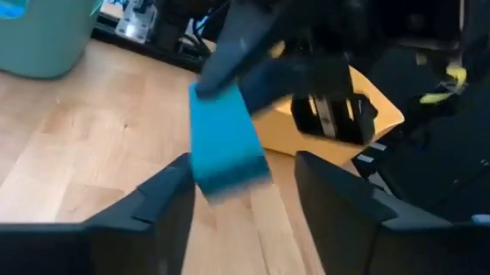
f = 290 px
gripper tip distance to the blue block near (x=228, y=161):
0.019 m
